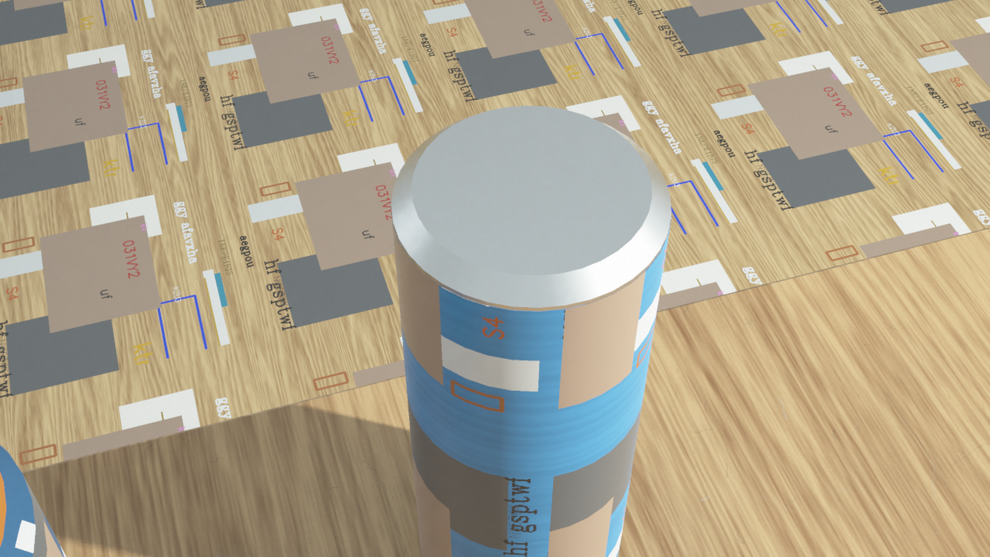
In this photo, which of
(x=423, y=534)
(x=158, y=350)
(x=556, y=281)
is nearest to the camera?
(x=556, y=281)

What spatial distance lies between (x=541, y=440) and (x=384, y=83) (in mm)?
1308

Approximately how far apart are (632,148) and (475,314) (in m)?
0.046

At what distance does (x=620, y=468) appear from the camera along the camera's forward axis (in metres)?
0.277

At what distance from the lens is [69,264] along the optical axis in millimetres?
1326

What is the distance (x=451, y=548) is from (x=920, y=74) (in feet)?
4.551

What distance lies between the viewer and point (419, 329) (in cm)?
24.0

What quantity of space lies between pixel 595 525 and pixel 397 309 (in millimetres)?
1008

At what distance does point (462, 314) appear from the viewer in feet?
0.737

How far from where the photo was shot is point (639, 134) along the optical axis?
4.797 feet

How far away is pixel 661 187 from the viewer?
23.6 centimetres

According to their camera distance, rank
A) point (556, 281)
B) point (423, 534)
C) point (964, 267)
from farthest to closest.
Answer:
point (964, 267) → point (423, 534) → point (556, 281)

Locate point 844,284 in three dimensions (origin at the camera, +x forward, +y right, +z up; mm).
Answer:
(394, 111, -2)

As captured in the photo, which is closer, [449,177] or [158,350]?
[449,177]

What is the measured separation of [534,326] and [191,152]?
128.0cm

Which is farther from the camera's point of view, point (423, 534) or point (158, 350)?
point (158, 350)

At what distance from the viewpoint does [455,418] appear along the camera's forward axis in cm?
25.2

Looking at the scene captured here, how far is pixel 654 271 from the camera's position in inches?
9.09

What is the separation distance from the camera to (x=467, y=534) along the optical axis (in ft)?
0.934

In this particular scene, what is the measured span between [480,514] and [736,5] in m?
1.447

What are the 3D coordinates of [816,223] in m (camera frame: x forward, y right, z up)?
(1.369, 0.353, 0.061)

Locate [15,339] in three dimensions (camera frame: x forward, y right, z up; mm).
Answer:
(1259, -485, -61)
